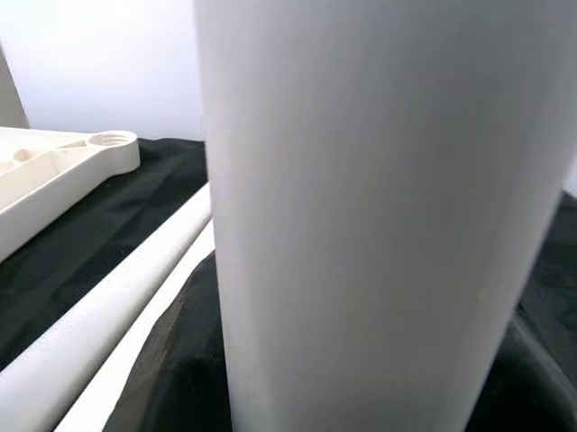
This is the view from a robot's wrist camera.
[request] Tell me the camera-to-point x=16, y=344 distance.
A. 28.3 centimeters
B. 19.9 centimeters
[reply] B
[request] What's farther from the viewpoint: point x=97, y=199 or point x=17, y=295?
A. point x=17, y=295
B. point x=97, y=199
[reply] B
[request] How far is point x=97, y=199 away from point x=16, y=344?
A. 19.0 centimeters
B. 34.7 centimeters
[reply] A
